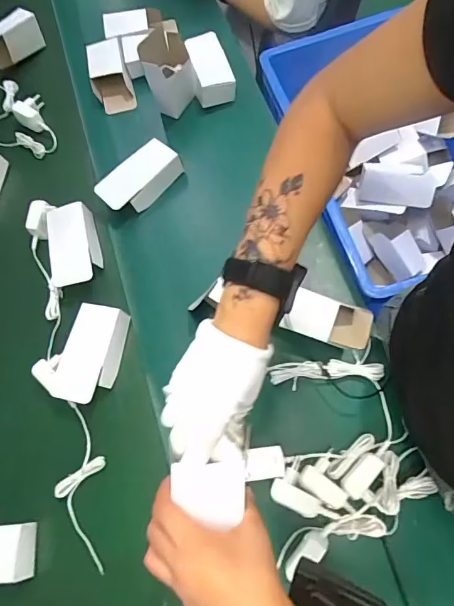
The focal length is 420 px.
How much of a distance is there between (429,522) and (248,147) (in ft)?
2.36

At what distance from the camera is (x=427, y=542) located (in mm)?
550

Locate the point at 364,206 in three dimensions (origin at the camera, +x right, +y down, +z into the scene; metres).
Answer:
(0.291, -0.206, 0.892)

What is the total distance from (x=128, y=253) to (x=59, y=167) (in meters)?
0.26

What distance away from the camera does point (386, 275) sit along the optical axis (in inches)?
36.34

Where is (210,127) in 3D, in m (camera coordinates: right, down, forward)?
(-0.032, -0.339, 0.813)

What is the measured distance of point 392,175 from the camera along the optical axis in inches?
34.37

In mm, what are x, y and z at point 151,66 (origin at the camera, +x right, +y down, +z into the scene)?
(-128, -401, 715)

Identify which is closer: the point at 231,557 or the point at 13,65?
the point at 231,557

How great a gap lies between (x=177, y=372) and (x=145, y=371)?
0.29 meters

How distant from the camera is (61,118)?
2.727 ft

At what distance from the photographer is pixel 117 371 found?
2.073ft

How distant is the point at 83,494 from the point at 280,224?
473mm

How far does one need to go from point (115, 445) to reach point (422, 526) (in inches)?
16.94

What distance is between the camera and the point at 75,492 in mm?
581

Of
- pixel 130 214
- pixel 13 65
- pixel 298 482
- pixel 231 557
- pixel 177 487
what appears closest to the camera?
pixel 231 557

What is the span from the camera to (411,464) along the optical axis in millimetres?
541

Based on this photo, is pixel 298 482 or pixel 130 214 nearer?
pixel 298 482

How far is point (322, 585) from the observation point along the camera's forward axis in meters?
0.32

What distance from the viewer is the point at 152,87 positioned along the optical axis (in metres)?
0.75

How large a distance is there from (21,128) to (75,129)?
114mm

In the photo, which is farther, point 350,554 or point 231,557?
point 350,554

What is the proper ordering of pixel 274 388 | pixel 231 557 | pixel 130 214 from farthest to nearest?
pixel 130 214 > pixel 274 388 > pixel 231 557
